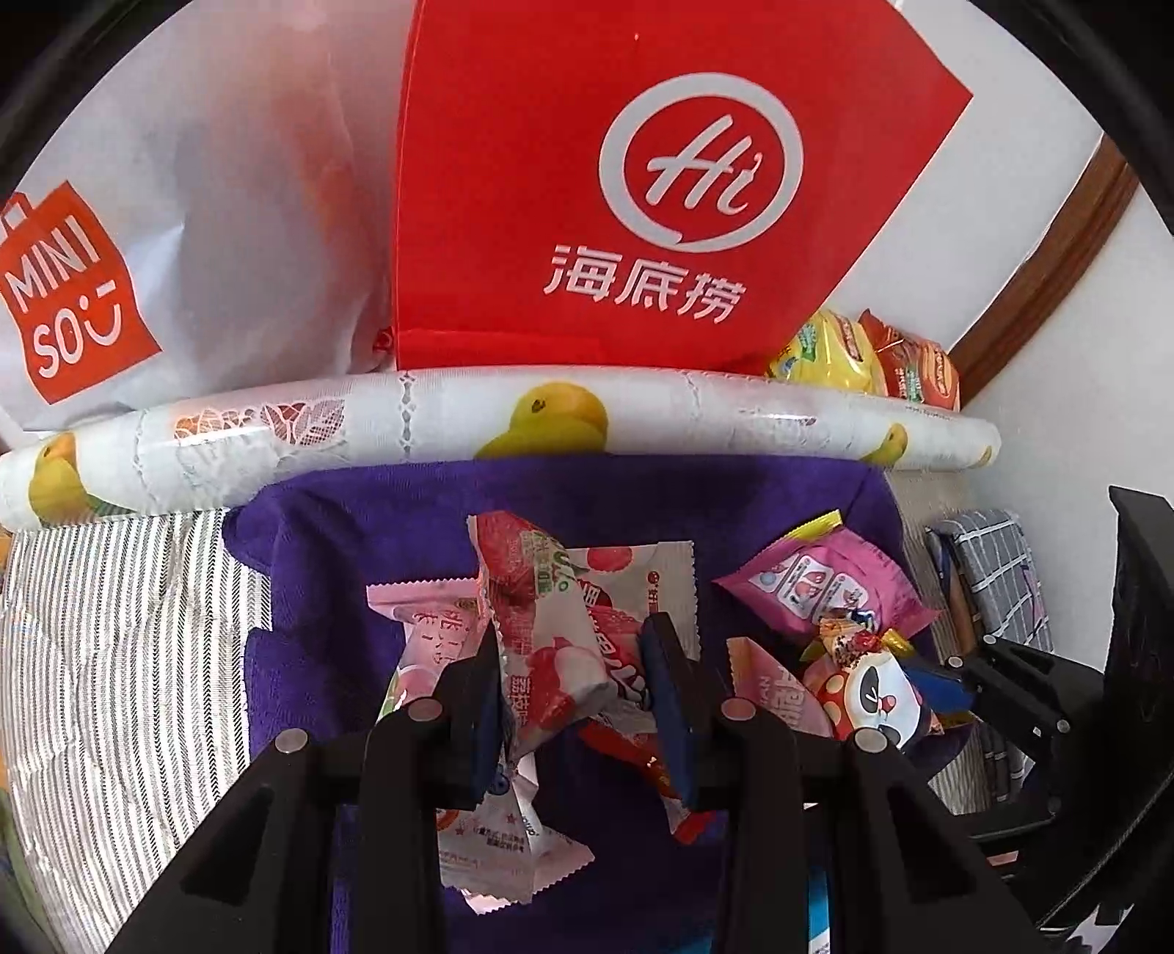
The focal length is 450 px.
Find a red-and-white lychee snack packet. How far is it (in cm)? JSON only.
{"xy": [556, 680], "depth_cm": 9.1}
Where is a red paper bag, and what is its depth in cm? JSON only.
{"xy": [650, 183], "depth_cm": 13.6}
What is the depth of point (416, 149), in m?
0.107
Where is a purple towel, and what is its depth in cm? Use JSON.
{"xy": [328, 534], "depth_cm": 15.4}
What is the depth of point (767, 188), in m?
0.138
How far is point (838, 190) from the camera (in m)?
0.137
